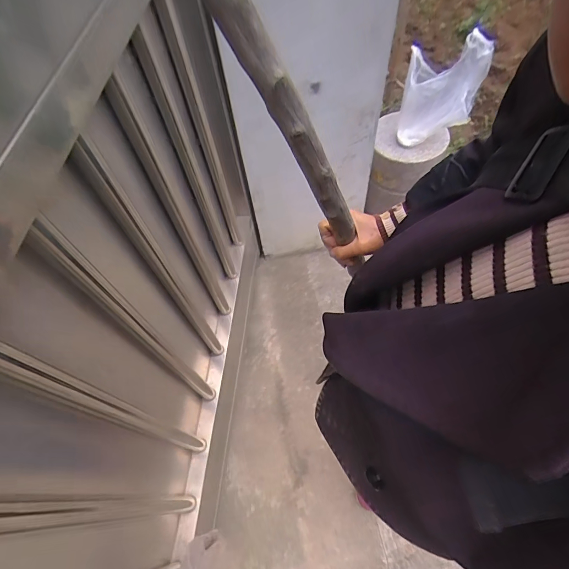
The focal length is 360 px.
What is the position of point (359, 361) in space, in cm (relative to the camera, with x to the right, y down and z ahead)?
(4.5, 4.7, 21.7)

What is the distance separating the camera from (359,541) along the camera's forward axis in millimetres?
958

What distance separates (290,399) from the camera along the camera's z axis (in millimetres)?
1190

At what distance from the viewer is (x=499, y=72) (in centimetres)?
194.6

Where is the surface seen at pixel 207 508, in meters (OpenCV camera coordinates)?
(-0.224, 0.654, 1.024)

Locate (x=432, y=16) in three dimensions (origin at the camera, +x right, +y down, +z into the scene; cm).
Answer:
(82.1, -148.4, 208.2)

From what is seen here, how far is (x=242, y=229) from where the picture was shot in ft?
3.91

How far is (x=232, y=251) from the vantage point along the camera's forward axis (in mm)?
1120

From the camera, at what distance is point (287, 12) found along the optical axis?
1.907 feet

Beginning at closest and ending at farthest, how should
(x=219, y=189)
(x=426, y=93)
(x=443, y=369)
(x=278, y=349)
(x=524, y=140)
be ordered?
(x=443, y=369) → (x=524, y=140) → (x=219, y=189) → (x=426, y=93) → (x=278, y=349)

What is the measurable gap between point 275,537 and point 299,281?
2.768ft

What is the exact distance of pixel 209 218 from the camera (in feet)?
3.19

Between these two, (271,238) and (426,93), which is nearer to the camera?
(426,93)

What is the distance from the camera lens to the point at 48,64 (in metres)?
0.80

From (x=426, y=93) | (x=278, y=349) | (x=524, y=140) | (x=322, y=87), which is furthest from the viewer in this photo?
(x=278, y=349)

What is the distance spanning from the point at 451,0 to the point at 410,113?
5.203 feet

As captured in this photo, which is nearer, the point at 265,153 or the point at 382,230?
the point at 382,230

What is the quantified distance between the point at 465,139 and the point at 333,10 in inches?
53.06

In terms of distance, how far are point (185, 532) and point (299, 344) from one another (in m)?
0.65

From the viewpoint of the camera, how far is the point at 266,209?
122.5 cm

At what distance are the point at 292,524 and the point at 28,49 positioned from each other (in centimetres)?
129.9

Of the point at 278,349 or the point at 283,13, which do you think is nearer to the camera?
the point at 283,13

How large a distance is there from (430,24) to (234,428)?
231.6 cm
